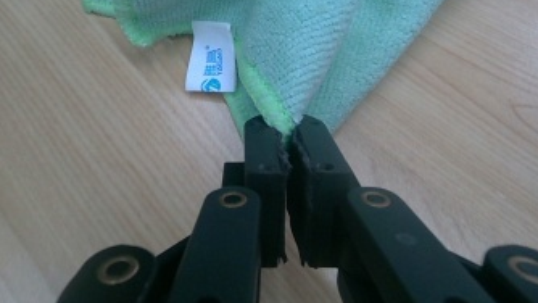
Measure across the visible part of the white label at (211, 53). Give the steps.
Physical span ~ 2.9 cm
Endpoints: (211, 21), (211, 92)
Span in the image = 92 - 21 = 71 px
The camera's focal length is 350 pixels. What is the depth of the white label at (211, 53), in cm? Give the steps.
Depth = focal length * physical span / span in the image = 350 * 2.9 / 71 = 14.3 cm
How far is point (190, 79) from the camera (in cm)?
13.6
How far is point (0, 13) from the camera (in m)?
0.173
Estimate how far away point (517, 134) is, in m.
0.122
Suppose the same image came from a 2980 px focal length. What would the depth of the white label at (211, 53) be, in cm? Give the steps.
Depth = focal length * physical span / span in the image = 2980 * 2.9 / 71 = 121.7 cm
